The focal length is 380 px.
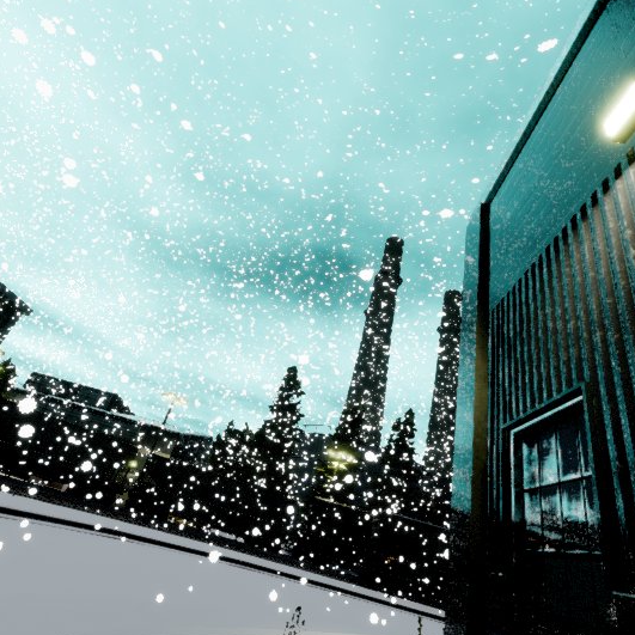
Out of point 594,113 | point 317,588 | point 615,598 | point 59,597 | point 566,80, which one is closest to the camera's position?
point 615,598

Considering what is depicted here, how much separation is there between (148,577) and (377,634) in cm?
701

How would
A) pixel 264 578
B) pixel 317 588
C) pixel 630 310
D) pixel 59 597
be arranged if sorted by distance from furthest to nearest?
pixel 317 588
pixel 264 578
pixel 59 597
pixel 630 310

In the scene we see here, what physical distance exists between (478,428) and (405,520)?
27.4 metres

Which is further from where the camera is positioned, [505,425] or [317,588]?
[317,588]

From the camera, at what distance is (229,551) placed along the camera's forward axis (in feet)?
70.6

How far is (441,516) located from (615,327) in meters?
55.6

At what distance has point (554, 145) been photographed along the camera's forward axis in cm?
523

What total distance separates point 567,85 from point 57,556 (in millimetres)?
13458

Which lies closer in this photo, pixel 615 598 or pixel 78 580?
pixel 615 598

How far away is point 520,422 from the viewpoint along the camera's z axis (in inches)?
174

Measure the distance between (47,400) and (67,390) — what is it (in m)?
3.67

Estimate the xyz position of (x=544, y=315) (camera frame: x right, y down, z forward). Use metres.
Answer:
(2.57, -0.03, 4.44)

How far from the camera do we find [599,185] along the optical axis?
3.96m

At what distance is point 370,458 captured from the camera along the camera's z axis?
488 centimetres

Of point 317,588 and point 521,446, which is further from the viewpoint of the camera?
point 317,588

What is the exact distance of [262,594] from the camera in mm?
12357

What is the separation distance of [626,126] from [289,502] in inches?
1324

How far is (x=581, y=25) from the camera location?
494cm

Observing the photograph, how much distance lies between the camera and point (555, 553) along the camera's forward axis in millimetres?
3577

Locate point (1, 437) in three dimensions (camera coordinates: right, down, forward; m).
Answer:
(-19.50, 7.38, 22.91)

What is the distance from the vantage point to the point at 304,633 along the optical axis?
727cm

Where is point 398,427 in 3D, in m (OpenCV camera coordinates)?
(8.91, 12.18, 42.80)
